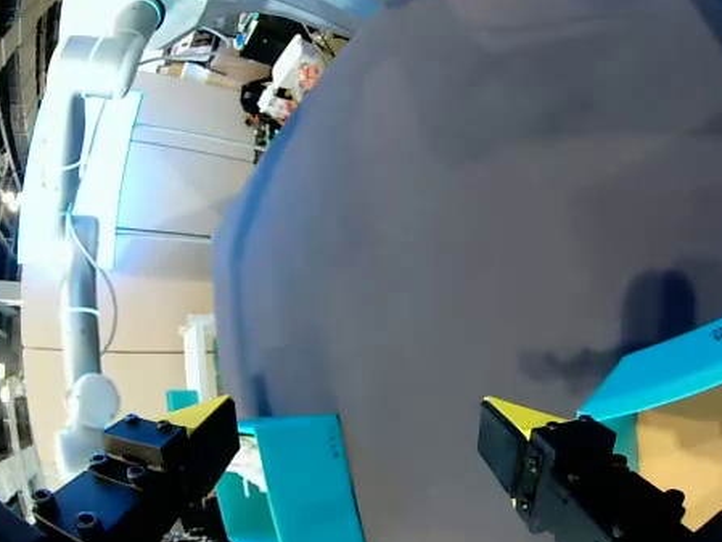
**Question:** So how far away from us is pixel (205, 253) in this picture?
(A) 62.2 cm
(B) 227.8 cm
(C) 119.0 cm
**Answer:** B

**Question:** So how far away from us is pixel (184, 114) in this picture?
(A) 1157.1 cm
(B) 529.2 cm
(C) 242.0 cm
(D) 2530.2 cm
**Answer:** C

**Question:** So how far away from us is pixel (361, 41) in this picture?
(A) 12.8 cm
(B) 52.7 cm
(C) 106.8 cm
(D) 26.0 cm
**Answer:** B

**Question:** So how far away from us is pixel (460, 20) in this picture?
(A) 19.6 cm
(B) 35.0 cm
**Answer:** B

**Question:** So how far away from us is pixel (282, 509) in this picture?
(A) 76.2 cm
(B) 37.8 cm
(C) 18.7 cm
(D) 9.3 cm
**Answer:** B

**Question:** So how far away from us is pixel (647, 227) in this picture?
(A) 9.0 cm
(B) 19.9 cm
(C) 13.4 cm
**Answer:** B

